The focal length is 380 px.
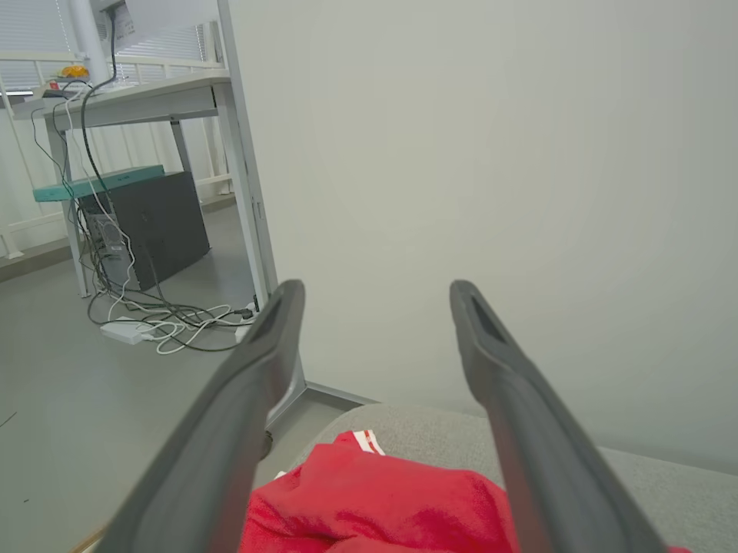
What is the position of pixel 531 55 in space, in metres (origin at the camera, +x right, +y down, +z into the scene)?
(0.207, -0.282, 0.458)

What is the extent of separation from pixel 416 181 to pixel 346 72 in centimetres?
20.3

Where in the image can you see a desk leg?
[244,185]

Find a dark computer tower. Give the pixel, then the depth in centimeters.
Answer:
(149, 223), 168.8 centimeters

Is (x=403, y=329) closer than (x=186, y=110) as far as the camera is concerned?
Yes

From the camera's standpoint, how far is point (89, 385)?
1.141m

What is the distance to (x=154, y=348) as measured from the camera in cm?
128.0

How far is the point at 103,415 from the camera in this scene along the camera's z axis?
39.76 inches

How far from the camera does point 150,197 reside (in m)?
1.676

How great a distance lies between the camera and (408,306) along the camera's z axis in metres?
0.699

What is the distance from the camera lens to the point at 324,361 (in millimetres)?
874

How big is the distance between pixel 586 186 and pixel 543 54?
17.7cm

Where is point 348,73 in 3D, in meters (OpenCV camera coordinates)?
(-0.032, -0.319, 0.582)

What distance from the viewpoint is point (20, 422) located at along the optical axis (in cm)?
101.9

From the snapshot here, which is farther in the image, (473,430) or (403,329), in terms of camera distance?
(403,329)

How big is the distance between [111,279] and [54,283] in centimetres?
55.3

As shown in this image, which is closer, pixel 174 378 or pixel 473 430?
pixel 473 430

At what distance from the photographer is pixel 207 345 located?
125.2 cm

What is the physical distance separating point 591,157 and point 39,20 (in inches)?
113.38
